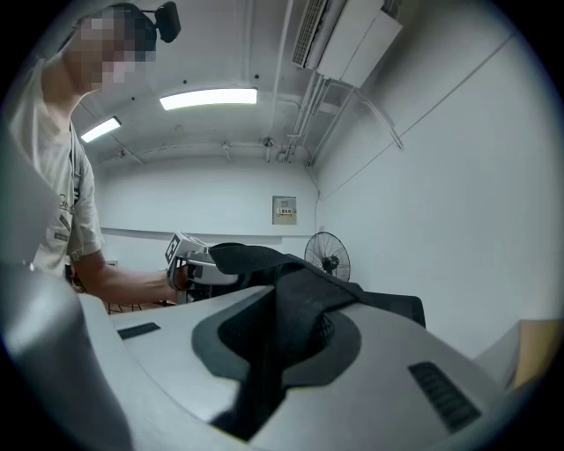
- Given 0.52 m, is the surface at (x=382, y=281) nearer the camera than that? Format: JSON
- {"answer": false}
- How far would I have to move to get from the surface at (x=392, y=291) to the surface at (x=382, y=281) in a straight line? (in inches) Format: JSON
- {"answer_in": 5.6}
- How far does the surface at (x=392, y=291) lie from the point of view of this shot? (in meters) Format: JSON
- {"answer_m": 0.927}
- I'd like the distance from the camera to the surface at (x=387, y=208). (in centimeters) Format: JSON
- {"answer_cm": 106.3}
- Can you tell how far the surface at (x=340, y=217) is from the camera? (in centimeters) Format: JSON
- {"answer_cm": 184.6}
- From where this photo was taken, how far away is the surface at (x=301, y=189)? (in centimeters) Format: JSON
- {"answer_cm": 261.1}
